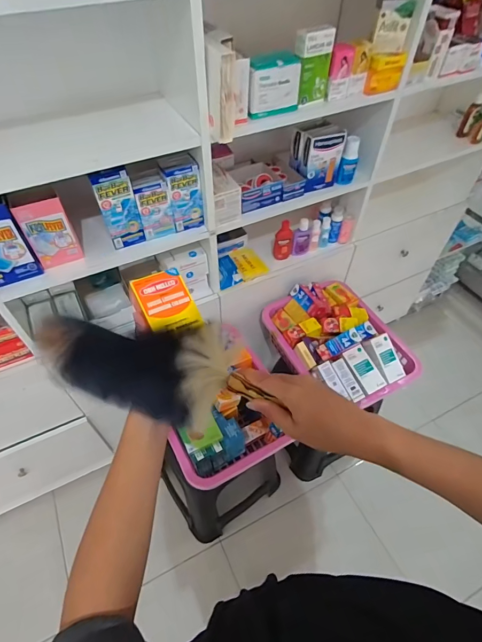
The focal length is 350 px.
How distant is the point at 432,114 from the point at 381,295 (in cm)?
78.2

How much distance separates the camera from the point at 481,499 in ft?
1.078

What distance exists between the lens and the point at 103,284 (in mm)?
1023

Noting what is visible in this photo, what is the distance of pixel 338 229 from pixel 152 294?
0.843 m

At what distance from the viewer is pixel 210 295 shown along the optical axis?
1022mm

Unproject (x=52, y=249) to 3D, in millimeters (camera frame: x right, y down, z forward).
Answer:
(-402, -152, 751)

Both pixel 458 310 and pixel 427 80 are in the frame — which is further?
pixel 458 310

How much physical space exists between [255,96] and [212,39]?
0.129 meters

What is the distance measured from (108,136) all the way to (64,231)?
0.219m

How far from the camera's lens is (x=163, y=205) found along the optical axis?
2.565 ft

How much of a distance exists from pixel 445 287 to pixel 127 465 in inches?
75.04

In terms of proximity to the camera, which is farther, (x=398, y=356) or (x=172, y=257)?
(x=398, y=356)

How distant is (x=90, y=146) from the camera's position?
0.731 metres

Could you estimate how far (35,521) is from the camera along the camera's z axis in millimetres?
1288

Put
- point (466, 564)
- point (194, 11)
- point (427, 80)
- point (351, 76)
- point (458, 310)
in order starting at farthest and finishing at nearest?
point (458, 310) > point (466, 564) > point (427, 80) > point (351, 76) > point (194, 11)

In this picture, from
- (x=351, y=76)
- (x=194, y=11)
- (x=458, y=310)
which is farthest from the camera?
(x=458, y=310)

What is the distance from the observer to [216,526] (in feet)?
3.663

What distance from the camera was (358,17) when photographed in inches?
33.33

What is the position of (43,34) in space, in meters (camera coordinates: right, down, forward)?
(-0.374, -0.538, 0.678)

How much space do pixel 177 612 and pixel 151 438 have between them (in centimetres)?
108.1

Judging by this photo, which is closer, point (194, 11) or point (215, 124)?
point (194, 11)

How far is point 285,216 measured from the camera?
1.111 metres

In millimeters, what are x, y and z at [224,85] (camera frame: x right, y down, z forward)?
(-29, -394, 605)
